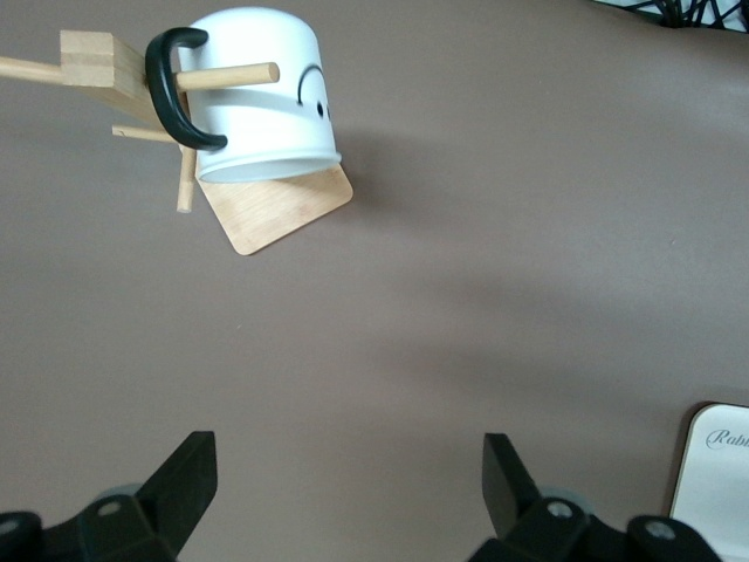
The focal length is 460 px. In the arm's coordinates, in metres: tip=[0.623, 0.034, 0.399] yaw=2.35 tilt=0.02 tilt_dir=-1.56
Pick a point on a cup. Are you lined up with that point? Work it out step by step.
Cup: at (269, 131)
Where the gripper would land: (376, 312)
Gap right in the image ~ -0.053 m
Gap up in the image ~ 0.145 m
Image right, in the arm's axes = (cos(yaw), sin(yaw)) = (cos(2.35), sin(2.35)) = (-0.703, 0.711)
Image up, in the arm's axes = (-sin(yaw), cos(yaw)) = (-0.711, -0.703)
Move = gap right * image right + gap up * image up = -0.053 * (-0.703, 0.711) + 0.145 * (-0.711, -0.703) = (-0.066, -0.140) m
Goal = tip + move = (0.623, 0.034) + (-0.066, -0.140) = (0.557, -0.106) m
Distance to move = sqrt((-0.066)**2 + (-0.140)**2) = 0.155 m
Lined up (within 0.02 m)? 0.155 >= 0.02, so no
